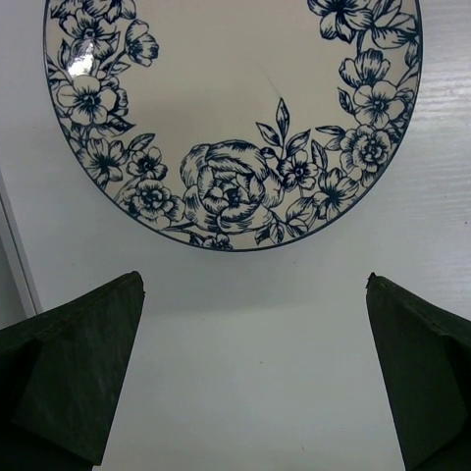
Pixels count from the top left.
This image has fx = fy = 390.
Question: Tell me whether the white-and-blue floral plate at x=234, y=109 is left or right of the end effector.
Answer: left

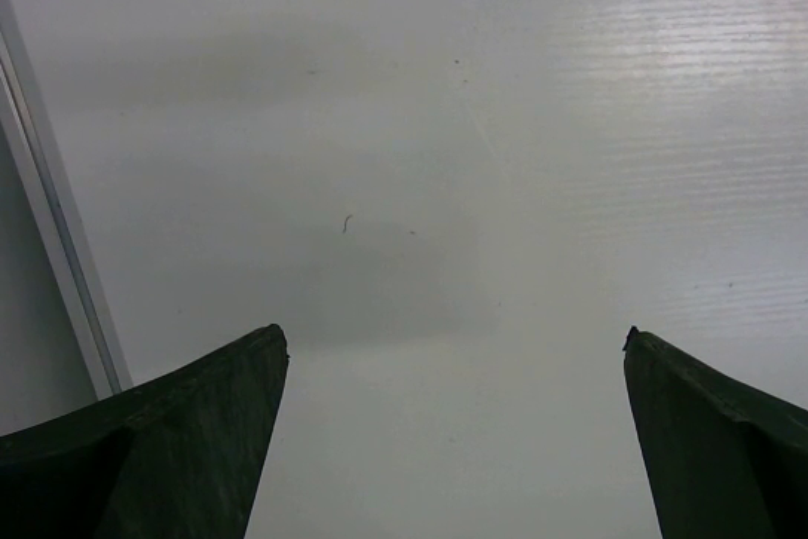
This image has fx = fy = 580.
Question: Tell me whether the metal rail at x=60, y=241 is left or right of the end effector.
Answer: left

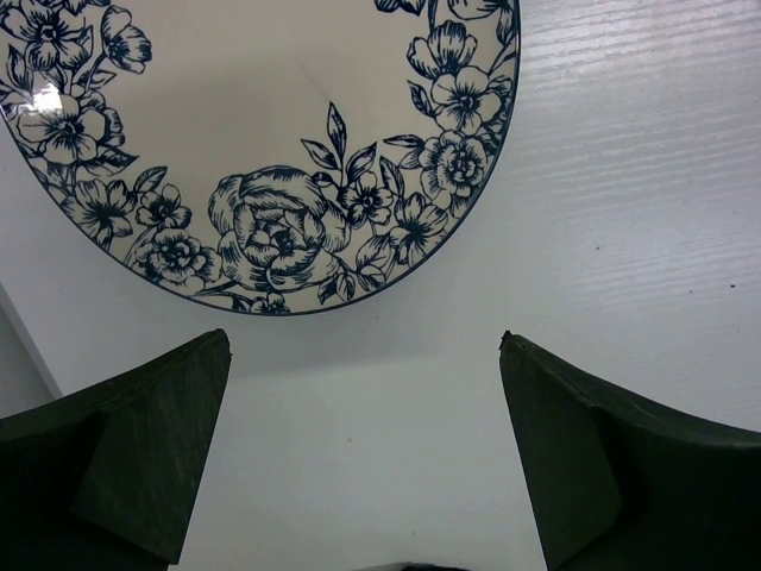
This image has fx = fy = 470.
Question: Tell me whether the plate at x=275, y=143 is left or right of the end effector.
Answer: left

